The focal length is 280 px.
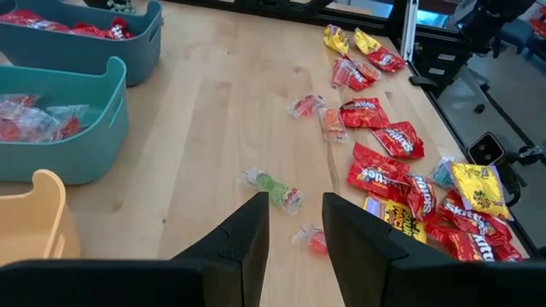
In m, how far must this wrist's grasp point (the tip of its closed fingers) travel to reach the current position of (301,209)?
0.210

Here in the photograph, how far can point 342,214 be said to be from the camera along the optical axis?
0.282 ft

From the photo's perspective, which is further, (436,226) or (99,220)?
(436,226)

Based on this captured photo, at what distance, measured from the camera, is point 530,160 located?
6.221 feet

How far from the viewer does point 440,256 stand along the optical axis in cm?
6.1

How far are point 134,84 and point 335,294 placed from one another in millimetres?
381

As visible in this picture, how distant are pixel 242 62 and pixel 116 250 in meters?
0.368

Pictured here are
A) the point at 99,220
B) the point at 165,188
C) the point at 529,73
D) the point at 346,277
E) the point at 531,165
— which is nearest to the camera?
the point at 346,277

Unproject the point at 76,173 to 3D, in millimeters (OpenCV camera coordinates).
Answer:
(-192, 17, 264)

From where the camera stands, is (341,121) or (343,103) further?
(343,103)

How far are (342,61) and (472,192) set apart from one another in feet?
1.030

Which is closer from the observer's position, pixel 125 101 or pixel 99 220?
pixel 99 220

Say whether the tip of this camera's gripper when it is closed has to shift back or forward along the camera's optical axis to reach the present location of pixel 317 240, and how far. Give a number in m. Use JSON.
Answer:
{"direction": "forward", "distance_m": 0.179}

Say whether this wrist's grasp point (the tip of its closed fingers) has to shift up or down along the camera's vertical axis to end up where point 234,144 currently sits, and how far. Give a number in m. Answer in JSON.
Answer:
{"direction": "up", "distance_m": 0.034}

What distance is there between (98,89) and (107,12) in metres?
0.185

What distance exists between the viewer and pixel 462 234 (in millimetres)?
288

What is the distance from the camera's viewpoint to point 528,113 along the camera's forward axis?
7.560ft

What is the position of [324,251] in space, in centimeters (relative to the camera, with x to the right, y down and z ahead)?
(5.0, 9.7, 28.2)

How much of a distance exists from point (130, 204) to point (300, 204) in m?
0.183

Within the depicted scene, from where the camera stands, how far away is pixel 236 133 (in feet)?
1.243

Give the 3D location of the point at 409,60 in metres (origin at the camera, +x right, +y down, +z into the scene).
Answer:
(0.305, -0.219, 0.625)

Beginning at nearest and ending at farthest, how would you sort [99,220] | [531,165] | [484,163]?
1. [99,220]
2. [484,163]
3. [531,165]

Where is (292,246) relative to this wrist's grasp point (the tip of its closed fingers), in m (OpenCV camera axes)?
(0.007, 0.073, 0.174)

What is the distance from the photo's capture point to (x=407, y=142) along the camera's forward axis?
404 millimetres

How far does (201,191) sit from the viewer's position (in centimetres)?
30.9

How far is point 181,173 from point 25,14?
33.6 centimetres

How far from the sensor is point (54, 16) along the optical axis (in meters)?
0.429
